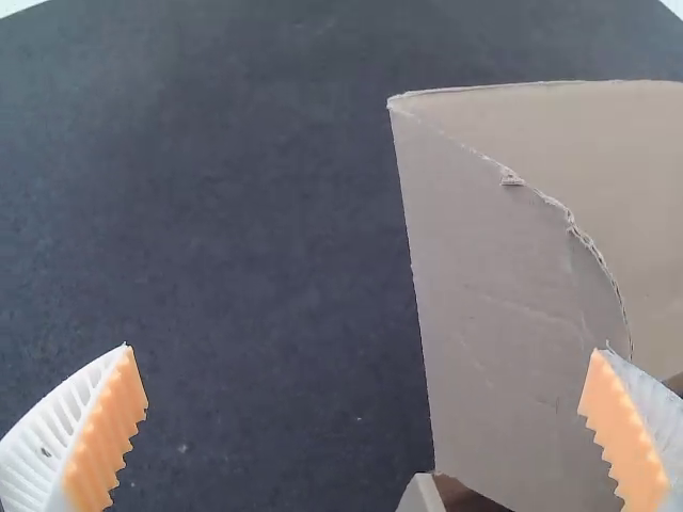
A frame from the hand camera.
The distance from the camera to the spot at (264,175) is 40.2 centimeters.
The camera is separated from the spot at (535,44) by 55.1 centimeters.
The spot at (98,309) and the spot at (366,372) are 16.7 centimeters apart.
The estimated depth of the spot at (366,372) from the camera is 31.8 centimeters.
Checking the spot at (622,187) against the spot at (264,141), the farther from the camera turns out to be the spot at (264,141).
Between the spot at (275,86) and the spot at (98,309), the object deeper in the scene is the spot at (275,86).
